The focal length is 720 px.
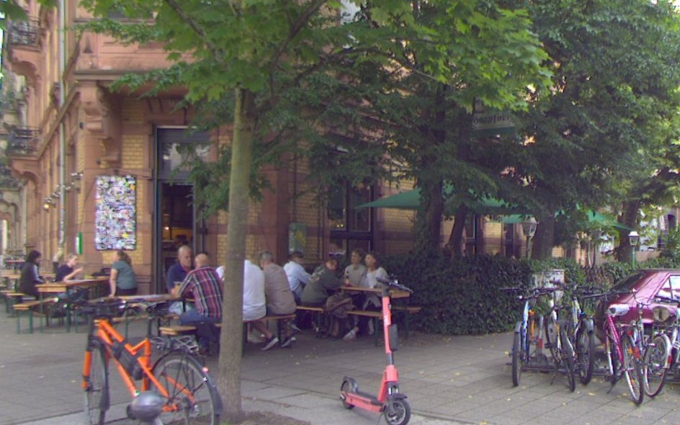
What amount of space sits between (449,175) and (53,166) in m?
14.9

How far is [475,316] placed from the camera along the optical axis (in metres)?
12.0

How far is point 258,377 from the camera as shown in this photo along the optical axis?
7.95 metres

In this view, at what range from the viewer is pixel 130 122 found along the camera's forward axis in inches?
577

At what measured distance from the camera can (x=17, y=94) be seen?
3561 cm

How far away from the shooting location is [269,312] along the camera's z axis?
32.7 ft

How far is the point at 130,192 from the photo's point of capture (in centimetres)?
1454

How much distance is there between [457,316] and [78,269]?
6.99m

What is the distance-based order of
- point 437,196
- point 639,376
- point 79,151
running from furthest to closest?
point 79,151, point 437,196, point 639,376

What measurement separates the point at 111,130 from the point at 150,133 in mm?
730

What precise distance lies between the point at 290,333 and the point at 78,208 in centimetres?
743

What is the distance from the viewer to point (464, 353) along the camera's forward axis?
966cm

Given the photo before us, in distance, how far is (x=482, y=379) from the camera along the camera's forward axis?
775cm

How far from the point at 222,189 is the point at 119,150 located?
15.9 ft

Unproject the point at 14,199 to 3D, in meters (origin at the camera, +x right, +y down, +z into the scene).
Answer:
(-15.79, -0.54, 37.21)

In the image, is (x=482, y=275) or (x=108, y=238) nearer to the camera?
(x=482, y=275)

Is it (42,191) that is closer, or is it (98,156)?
(98,156)

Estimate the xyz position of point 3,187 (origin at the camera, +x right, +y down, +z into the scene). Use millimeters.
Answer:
(-16162, -1066, 36904)

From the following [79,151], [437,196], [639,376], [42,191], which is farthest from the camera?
[42,191]

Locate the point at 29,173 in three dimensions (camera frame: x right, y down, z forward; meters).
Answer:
(-11.20, -1.27, 27.64)

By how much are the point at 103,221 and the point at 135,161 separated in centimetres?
129

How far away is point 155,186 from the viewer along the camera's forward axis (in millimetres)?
14641

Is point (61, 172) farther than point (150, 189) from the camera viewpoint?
Yes
